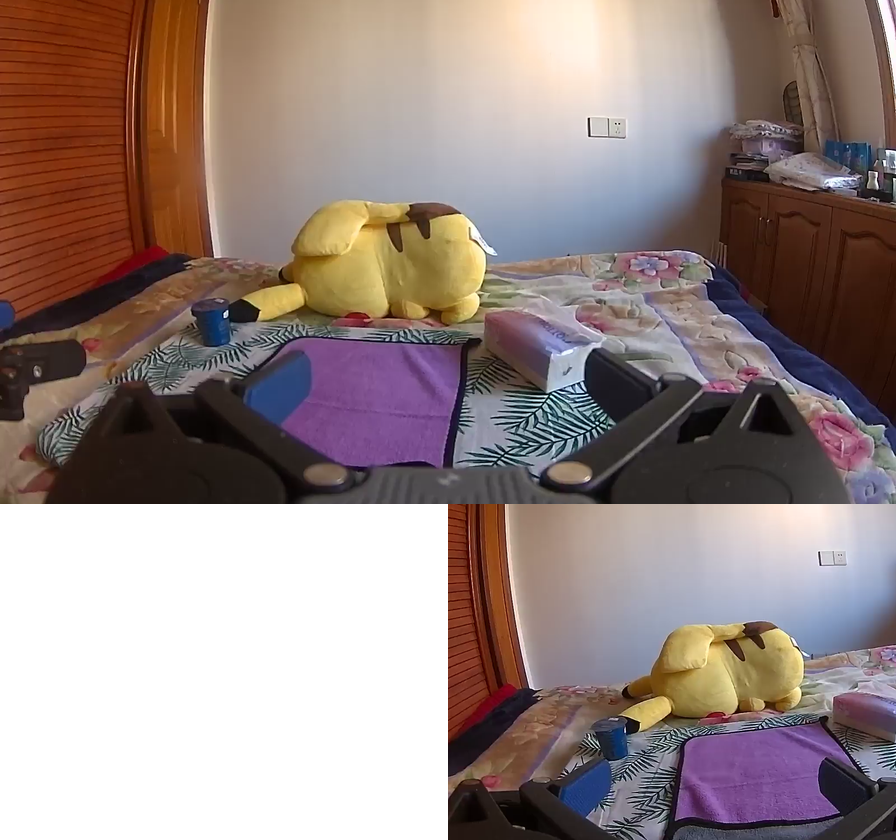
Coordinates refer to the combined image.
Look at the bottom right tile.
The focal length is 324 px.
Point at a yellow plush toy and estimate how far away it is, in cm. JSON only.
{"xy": [731, 671], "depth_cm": 78.7}
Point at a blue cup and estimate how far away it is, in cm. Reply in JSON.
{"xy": [611, 738], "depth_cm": 56.4}
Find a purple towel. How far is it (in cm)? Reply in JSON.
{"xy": [757, 771], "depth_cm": 49.6}
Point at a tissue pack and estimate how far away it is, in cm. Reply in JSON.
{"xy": [874, 716], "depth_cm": 55.2}
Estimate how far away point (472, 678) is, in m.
0.73
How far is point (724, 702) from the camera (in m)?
0.78
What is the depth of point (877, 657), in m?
1.05
